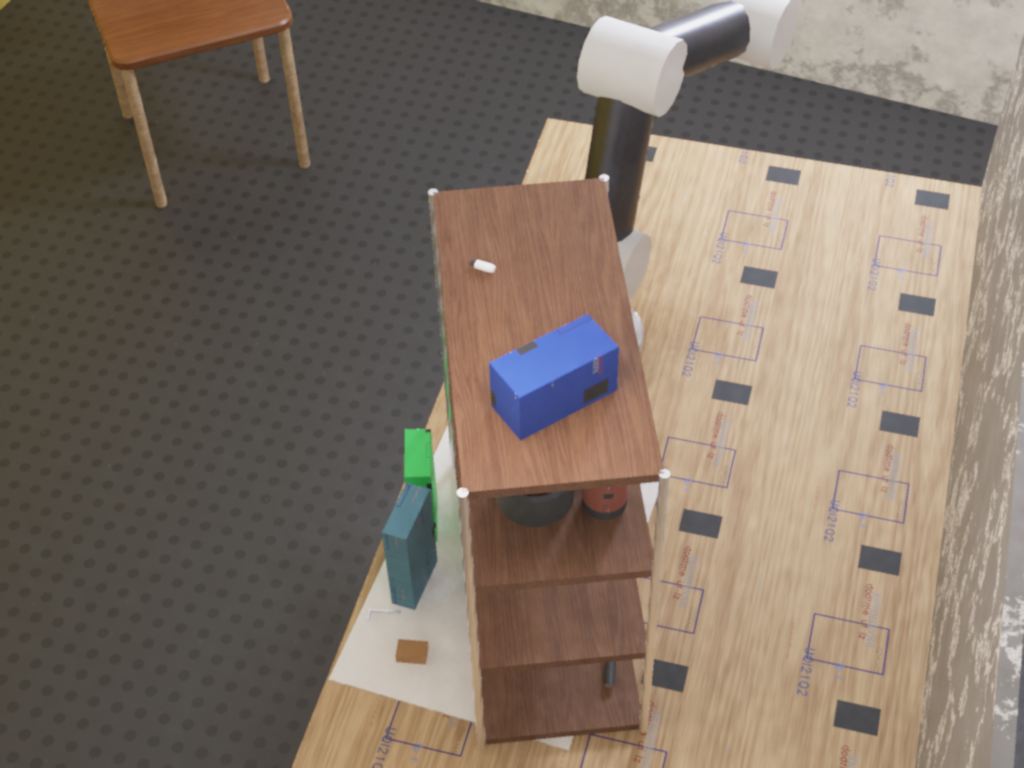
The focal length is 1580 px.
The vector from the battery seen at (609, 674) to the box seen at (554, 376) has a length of 2.0 ft.
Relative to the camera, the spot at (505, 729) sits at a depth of 6.8 ft.
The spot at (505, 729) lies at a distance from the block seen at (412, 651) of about 0.6 ft.
